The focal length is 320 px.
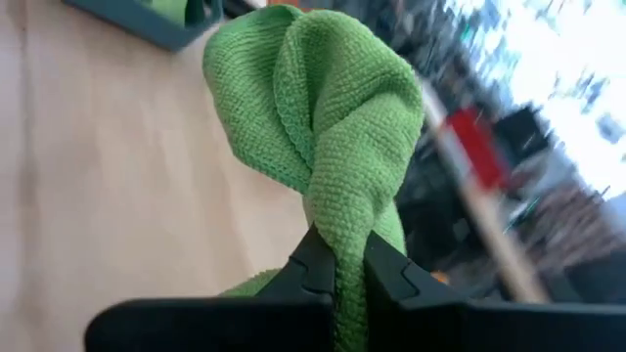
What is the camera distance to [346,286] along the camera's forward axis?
79 mm

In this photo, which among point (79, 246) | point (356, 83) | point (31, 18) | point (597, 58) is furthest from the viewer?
point (597, 58)

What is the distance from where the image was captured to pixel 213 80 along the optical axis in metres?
0.117

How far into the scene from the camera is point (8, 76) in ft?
0.836

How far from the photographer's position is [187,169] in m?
0.353

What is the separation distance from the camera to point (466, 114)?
2143 mm

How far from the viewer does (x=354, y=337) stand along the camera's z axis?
7.8 centimetres

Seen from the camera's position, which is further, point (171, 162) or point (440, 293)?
point (171, 162)

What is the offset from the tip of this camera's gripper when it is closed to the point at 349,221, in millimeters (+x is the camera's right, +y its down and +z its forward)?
(-1, -7, -23)

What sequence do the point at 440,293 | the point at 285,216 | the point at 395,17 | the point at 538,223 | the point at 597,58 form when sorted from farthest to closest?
the point at 395,17, the point at 597,58, the point at 538,223, the point at 285,216, the point at 440,293

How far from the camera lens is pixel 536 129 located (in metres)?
2.407

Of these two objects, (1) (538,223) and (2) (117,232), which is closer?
(2) (117,232)

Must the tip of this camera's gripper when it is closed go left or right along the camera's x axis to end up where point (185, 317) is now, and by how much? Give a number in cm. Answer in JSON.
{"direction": "left", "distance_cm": 2.5}

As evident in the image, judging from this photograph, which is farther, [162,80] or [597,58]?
[597,58]

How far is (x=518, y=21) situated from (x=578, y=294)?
2.904m

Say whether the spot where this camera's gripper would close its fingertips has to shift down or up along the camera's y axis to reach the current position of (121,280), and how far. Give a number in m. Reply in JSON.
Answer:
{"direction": "down", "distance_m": 0.063}

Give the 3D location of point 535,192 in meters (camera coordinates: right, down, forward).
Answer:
(1.565, 0.103, 2.227)

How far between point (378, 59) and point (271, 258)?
32.5cm

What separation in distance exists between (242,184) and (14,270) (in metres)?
0.234

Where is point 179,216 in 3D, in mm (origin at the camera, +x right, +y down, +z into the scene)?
(-136, 39, 318)

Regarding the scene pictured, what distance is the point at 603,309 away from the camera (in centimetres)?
3.6

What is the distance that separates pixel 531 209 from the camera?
2199mm

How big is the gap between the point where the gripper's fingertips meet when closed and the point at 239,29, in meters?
0.086

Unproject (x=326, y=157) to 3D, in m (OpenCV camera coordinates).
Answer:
(0.004, -0.006, 0.096)

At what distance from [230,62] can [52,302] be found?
215 millimetres

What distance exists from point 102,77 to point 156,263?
199 millimetres
